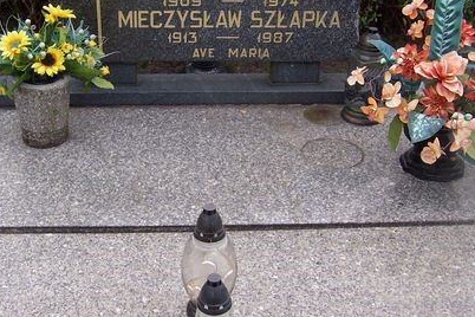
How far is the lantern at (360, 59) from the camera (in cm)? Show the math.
Endpoints: (373, 26), (357, 125)
Physical size ≈ 31.0 cm
Apparent size = √((373 − 357)² + (125 − 26)²) = 100 px
Focal length ≈ 720 px
Depth = focal length × physical size ÷ apparent size = 720 × 31.0 ÷ 100 = 223.2 cm
